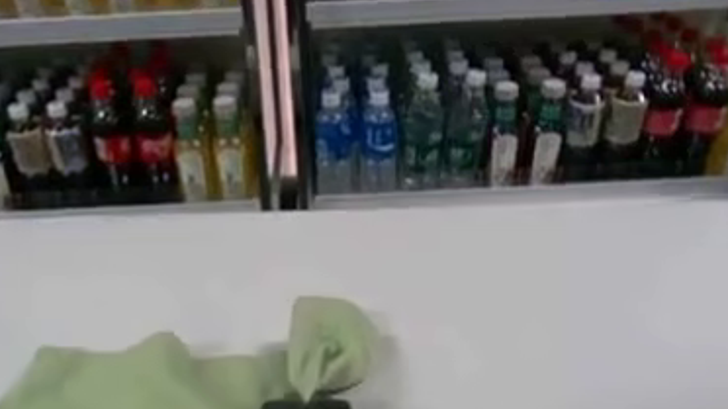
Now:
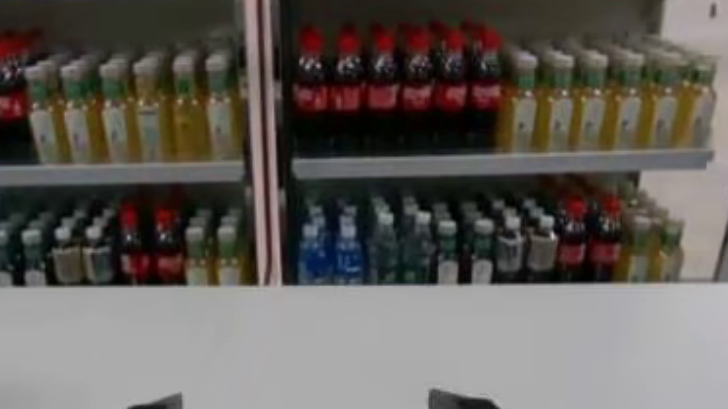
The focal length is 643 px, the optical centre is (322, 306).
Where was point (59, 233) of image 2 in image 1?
[13, 112]
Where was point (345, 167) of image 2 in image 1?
[374, 11]
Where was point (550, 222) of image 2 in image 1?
[640, 80]
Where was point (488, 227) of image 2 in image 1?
[559, 90]
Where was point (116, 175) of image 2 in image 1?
[76, 30]
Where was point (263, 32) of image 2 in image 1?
out of view
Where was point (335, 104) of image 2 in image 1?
out of view
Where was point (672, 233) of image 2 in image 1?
out of view
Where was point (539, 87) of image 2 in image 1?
out of view
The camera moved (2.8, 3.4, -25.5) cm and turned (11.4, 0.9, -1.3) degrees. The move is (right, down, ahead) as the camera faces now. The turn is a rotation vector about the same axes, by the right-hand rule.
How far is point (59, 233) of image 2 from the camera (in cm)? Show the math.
Match in image 1: (13, 112)
Lens distortion: small
Without the rotation = (13, 112) rotated by (-11.4, -0.9, 1.3) degrees = (16, 238)
Shift in x = 16 - 59 = -43 px
Pixels from centre = 16 - 322 = -306 px
Depth = (focal length * move right - pixels from centre * move ahead) / shift = (643 * 2.8 - (-306) * (-25.5)) / (-43) = (1800.4 - 7803) / (-43) = -6002.6 / (-43) = 139.6 cm
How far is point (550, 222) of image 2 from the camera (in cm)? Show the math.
Match in image 1: (640, 80)
Lens distortion: small
Without the rotation = (640, 80) rotated by (-11.4, -0.9, 1.3) degrees = (617, 224)
Shift in x = 617 - 550 = 67 px
Pixels from centre = 617 - 322 = 295 px
Depth = (focal length * move right - pixels from centre * move ahead) / shift = (643 * 2.8 - 295 * (-25.5)) / 67 = (1800.4 - (-7522.5)) / 67 = 9322.9 / 67 = 139.1 cm
